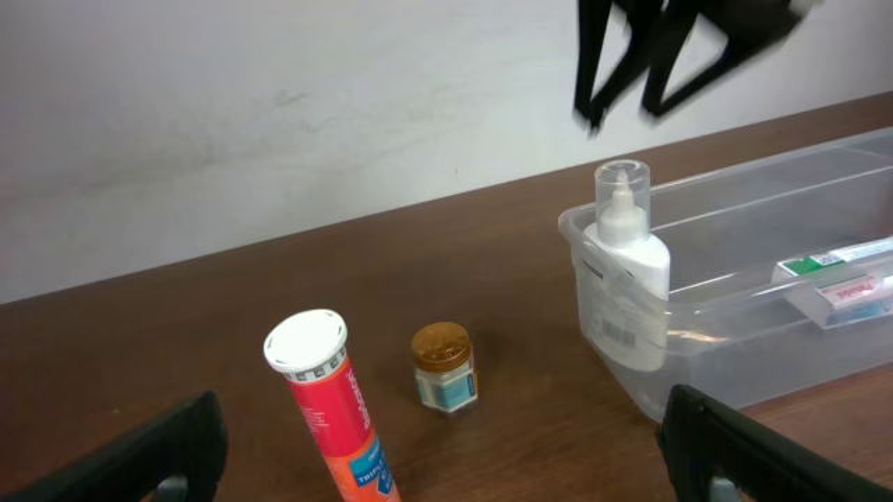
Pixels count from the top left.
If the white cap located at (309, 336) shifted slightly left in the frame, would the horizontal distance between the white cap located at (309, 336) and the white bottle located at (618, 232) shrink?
No.
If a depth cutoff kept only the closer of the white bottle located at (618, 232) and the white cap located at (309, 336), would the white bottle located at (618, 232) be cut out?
Yes.
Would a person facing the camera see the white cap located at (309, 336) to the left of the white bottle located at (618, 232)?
No.
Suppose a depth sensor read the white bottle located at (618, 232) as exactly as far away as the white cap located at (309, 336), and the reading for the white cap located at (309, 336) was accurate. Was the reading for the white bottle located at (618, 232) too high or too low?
Too low.
